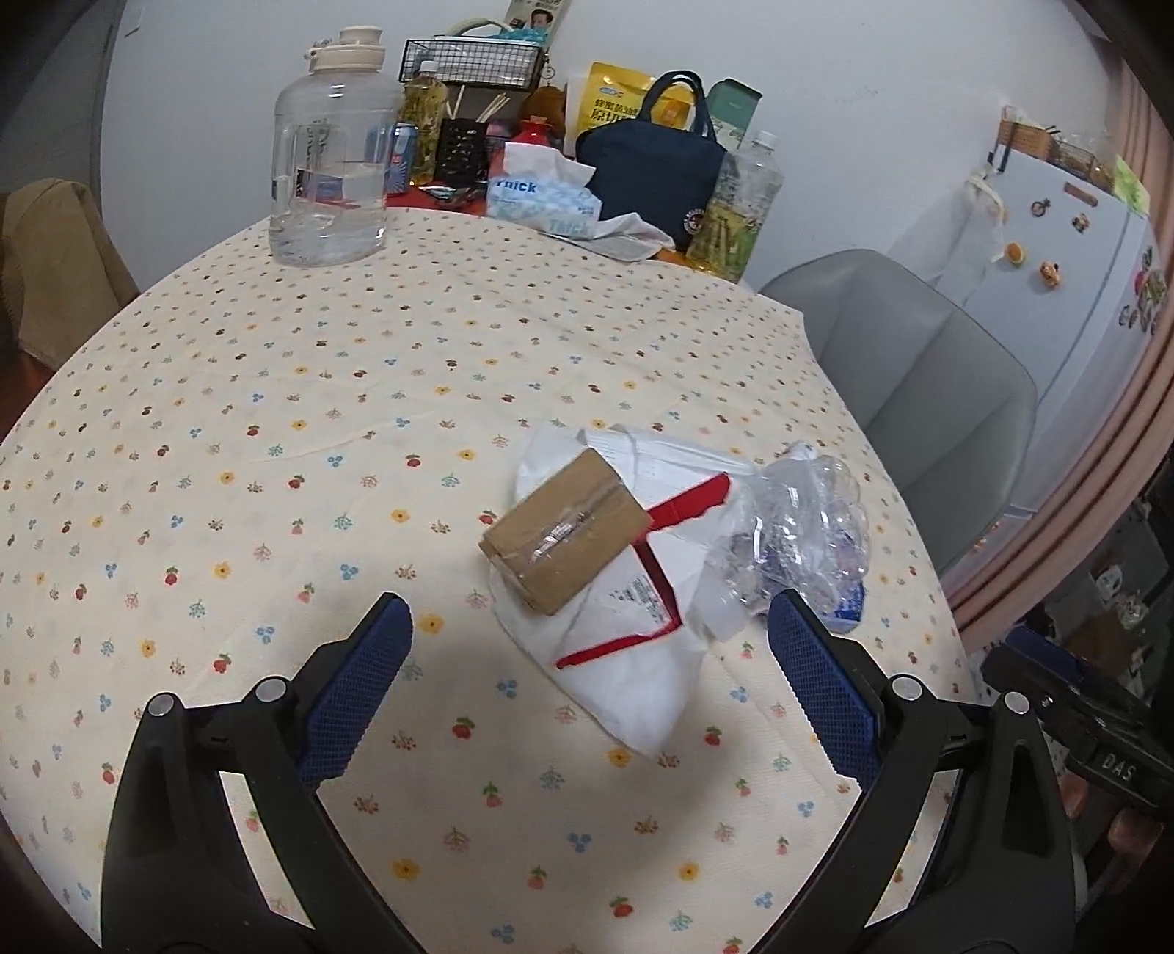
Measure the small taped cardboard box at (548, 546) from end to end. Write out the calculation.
Physical size ~ 4.6 cm
Opposite edges: (509, 582), (621, 482)
Size in the image = sqrt((621 - 509)**2 + (582 - 482)**2) = 150 px
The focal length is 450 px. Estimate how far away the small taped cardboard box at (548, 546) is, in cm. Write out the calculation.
Distance = focal length * physical size / size in the image = 450 * 4.6 / 150 = 13.8 cm
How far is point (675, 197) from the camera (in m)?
0.560
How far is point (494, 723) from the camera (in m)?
0.129
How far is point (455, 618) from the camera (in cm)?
15.2
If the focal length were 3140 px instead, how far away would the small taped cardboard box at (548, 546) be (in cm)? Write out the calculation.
Distance = focal length * physical size / size in the image = 3140 * 4.6 / 150 = 96.3 cm
